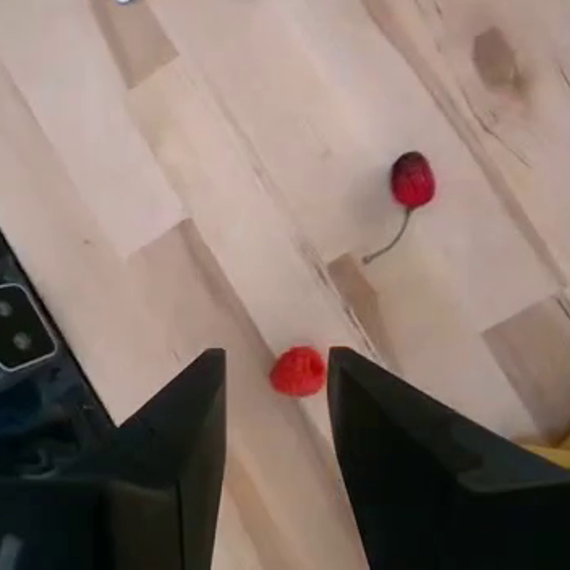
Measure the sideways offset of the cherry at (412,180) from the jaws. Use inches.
2.6 inches right
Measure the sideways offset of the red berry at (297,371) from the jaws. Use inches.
0.8 inches right
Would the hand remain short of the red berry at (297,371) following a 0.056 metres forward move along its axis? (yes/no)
yes
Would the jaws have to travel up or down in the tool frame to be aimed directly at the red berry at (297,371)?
down
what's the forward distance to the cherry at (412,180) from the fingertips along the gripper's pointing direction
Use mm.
132 millimetres
